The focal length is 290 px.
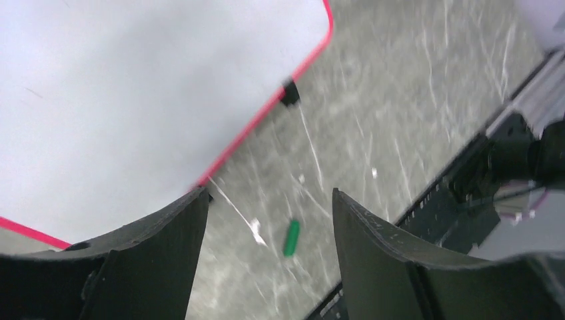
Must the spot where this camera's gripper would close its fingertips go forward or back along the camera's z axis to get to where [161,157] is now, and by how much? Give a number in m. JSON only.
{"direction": "forward", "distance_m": 0.106}

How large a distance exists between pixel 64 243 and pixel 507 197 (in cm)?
59.3

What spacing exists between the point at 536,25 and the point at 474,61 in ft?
0.66

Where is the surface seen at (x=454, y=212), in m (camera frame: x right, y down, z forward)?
(0.258, 0.075, 0.426)

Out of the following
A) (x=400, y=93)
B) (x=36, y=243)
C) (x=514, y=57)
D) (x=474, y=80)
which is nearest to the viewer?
(x=36, y=243)

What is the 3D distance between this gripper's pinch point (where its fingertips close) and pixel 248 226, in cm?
19.3

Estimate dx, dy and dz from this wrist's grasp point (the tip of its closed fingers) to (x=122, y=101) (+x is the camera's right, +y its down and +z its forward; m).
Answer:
(-0.117, -0.064, 0.070)

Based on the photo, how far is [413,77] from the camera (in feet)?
1.38

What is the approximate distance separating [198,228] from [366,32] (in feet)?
1.22

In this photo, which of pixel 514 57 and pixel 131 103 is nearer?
pixel 131 103

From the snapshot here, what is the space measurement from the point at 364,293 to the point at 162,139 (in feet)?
0.71

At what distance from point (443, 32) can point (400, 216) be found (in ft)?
0.96

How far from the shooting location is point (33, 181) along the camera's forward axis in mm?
200

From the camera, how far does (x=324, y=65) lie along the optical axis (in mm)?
373

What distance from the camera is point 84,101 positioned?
204 millimetres

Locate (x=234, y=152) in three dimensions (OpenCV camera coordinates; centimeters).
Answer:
(-5.4, -1.1, 33.0)

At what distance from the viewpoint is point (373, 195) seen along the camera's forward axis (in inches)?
15.22

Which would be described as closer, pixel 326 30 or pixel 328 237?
pixel 326 30

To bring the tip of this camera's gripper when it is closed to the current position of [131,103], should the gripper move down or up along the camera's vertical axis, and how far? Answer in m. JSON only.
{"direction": "up", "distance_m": 0.063}

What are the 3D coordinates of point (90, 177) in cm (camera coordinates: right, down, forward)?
(-14.9, 1.2, 22.2)

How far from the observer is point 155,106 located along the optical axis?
0.24 m

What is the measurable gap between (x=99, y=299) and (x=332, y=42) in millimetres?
384

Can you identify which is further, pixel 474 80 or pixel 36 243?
pixel 474 80

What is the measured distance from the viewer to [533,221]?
482 mm

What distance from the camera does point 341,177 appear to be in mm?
373

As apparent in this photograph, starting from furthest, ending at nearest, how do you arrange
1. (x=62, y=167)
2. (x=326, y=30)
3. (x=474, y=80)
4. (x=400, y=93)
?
(x=474, y=80) > (x=400, y=93) > (x=326, y=30) > (x=62, y=167)

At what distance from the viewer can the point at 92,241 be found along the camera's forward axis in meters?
0.08
